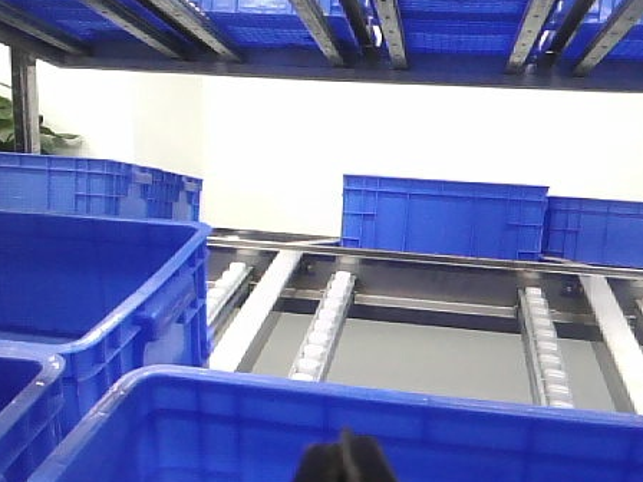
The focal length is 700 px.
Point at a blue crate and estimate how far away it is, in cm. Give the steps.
Pixel: (444, 217)
Endpoints: (343, 212), (543, 223)
Size in pixels = sqrt((543 - 343)^2 + (223 - 212)^2) = 200 px
Real size ≈ 39.8 cm
Depth = focal length * real size / size in pixels = 700 * 39.8 / 200 = 139.3 cm
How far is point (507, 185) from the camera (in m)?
1.388
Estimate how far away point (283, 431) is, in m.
0.493
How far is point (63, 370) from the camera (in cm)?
49.8
